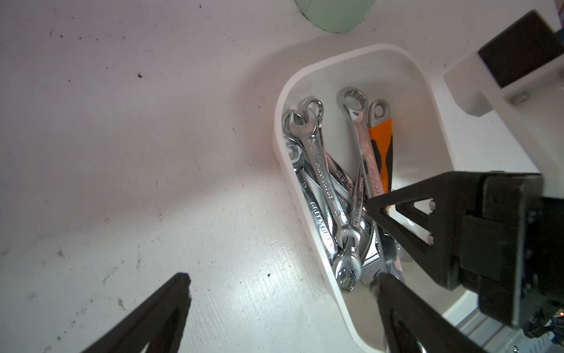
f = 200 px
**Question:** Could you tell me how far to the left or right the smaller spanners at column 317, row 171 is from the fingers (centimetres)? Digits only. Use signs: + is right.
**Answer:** +3.9

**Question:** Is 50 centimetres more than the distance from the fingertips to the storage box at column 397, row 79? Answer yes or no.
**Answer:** Yes.

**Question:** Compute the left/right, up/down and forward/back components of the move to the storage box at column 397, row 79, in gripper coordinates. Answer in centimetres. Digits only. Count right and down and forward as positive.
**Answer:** [+12.5, -7.7, +17.1]

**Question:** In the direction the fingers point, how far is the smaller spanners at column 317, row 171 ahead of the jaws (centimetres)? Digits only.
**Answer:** 13.3

